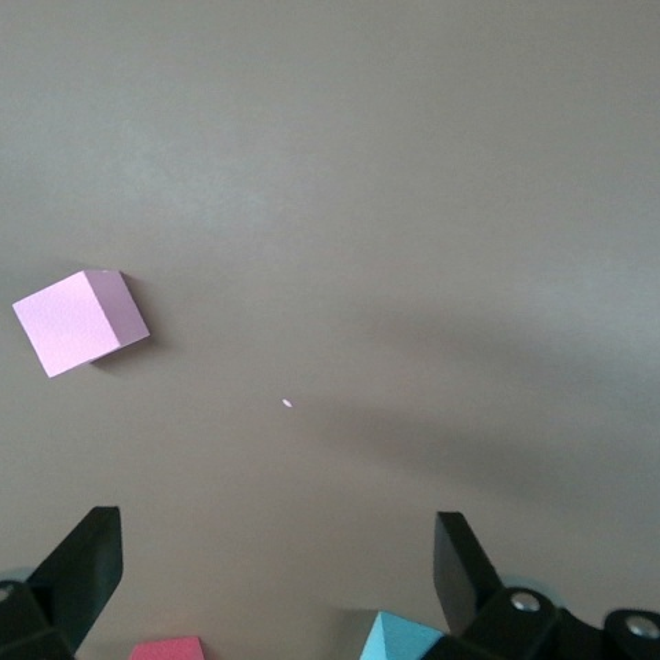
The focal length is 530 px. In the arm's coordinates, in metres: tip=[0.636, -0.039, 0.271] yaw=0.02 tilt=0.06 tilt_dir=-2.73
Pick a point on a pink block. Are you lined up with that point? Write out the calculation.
Pink block: pixel (80, 319)
Spot straight below the gripper: (319, 374)
Offset right in the image: about -0.167 m
Offset up in the image: about 0.052 m
Image right, in the arm's axes = (cos(yaw), sin(yaw)) = (cos(0.02), sin(0.02)) = (1.000, 0.020)
Image up, in the arm's axes = (-sin(yaw), cos(yaw)) = (-0.020, 1.000)
Move = offset right * image right + offset up * image up = -0.167 * (1.000, 0.020) + 0.052 * (-0.020, 1.000) = (-0.168, 0.049) m
Target = tip + move = (0.636, -0.039) + (-0.168, 0.049) = (0.468, 0.010) m
Distance to move = sqrt((-0.168)^2 + 0.049^2) = 0.175 m
Lined up (within 0.02 m)? 0.175 >= 0.02, so no
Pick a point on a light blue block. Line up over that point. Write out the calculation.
Light blue block: pixel (398, 638)
Spot straight below the gripper: (319, 374)
Offset right in the image: about 0.063 m
Offset up in the image: about -0.218 m
Image right, in the arm's axes = (cos(yaw), sin(yaw)) = (cos(0.02), sin(0.02)) = (1.000, 0.020)
Image up, in the arm's axes = (-sin(yaw), cos(yaw)) = (-0.020, 1.000)
Move = offset right * image right + offset up * image up = 0.063 * (1.000, 0.020) + (-0.218) * (-0.020, 1.000) = (0.067, -0.217) m
Target = tip + move = (0.636, -0.039) + (0.067, -0.217) = (0.703, -0.256) m
Distance to move = sqrt(0.067^2 + (-0.217)^2) = 0.227 m
Lined up to begin with (within 0.02 m)? 0.227 >= 0.02, so no
